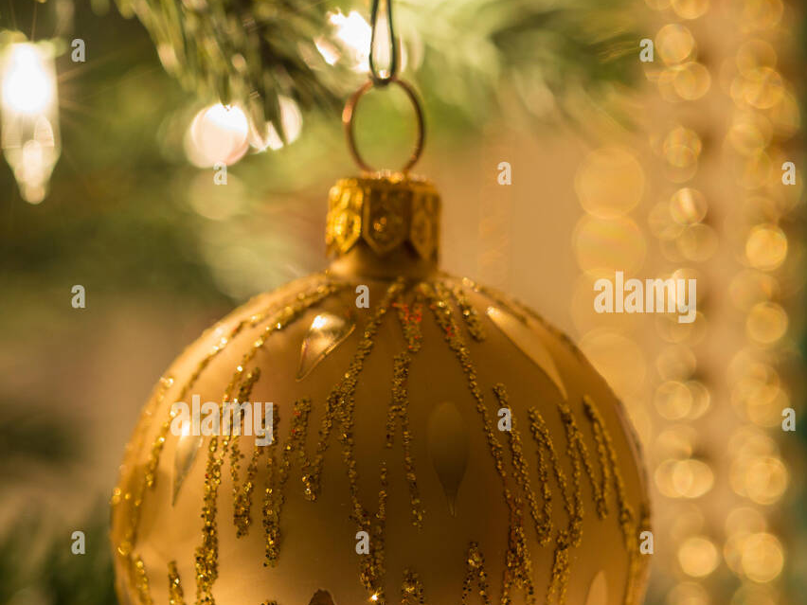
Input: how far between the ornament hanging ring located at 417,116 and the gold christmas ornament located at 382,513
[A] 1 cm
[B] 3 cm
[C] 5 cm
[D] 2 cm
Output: [C] 5 cm
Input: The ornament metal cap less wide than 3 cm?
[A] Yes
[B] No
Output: [A] Yes
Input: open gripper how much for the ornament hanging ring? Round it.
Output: 1 cm
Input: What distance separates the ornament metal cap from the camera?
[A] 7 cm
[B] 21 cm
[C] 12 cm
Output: [B] 21 cm
